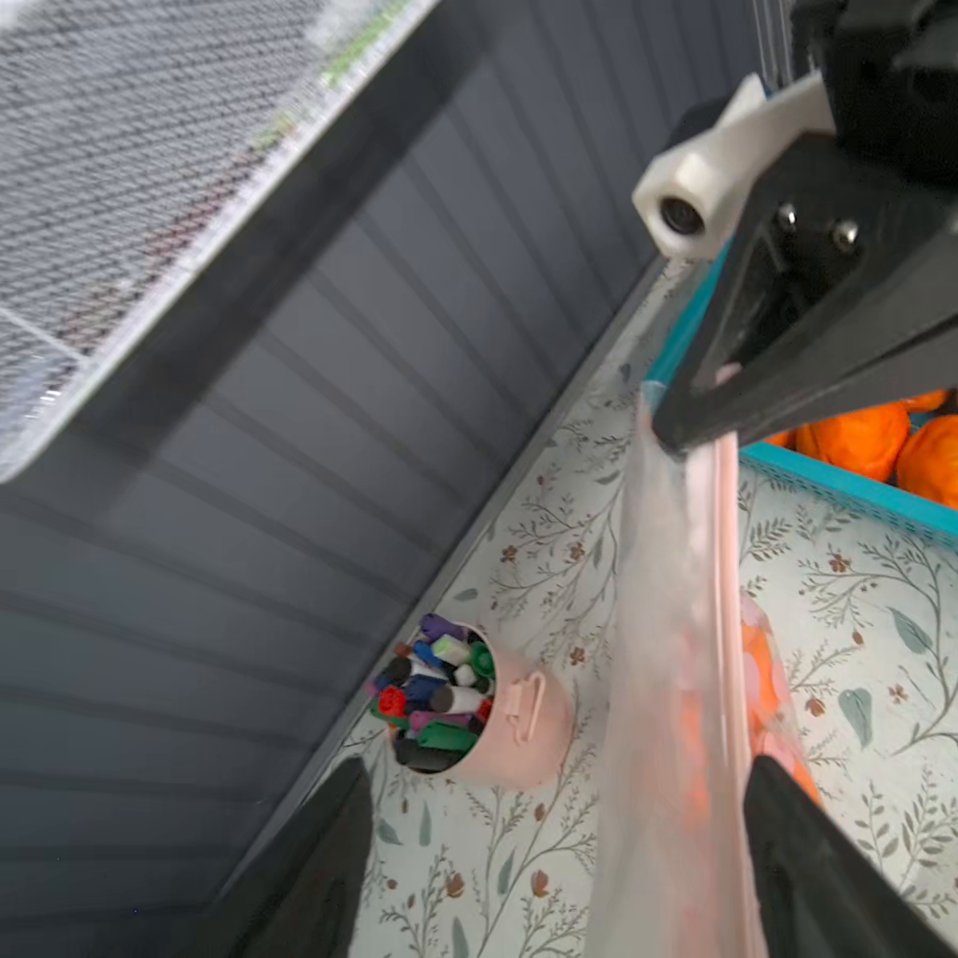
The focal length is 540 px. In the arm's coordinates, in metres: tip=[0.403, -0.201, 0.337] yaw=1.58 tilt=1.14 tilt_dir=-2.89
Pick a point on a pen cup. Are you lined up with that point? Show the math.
Pen cup: pixel (519, 750)
Spot straight below the gripper: (799, 852)
Gap right in the image ≈ -0.156 m
Gap up in the image ≈ 0.056 m
Image right, in the arm's axes = (cos(yaw), sin(yaw)) = (cos(1.58), sin(1.58)) = (-0.009, 1.000)
Image up, in the arm's axes = (-sin(yaw), cos(yaw)) = (-1.000, -0.009)
Move = gap right * image right + gap up * image up = -0.156 * (-0.009, 1.000) + 0.056 * (-1.000, -0.009) = (-0.055, -0.157) m
Goal = tip + move = (0.403, -0.201) + (-0.055, -0.157) = (0.348, -0.358) m
Distance to move = sqrt((-0.055)^2 + (-0.157)^2) = 0.166 m
Lined up (within 0.02 m)? 0.166 >= 0.02, so no
